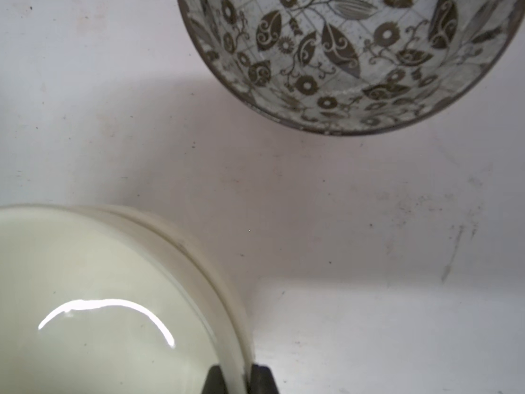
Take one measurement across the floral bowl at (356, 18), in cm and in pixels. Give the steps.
True size ≈ 10.6 cm
Edges: (186, 27), (518, 27)
Apparent size = 518 - 186 = 332 px
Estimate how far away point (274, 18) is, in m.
0.15
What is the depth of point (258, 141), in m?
0.16
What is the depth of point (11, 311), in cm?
11.5
